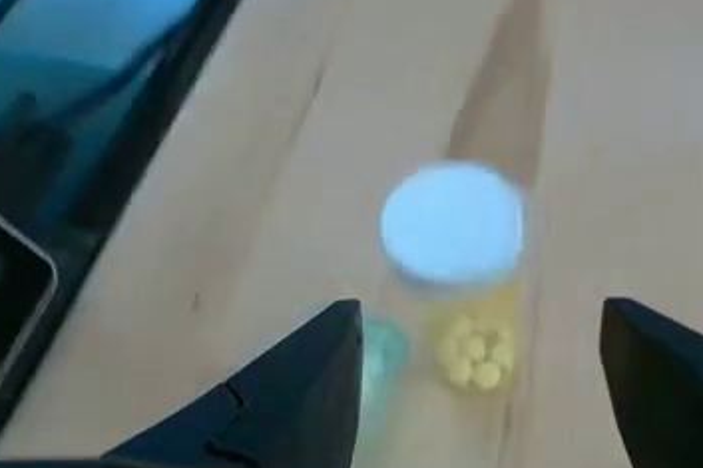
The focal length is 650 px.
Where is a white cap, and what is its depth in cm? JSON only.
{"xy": [451, 222], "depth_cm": 12.0}
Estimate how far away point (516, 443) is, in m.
0.154
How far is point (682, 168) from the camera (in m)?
0.192
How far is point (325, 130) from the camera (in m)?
0.221
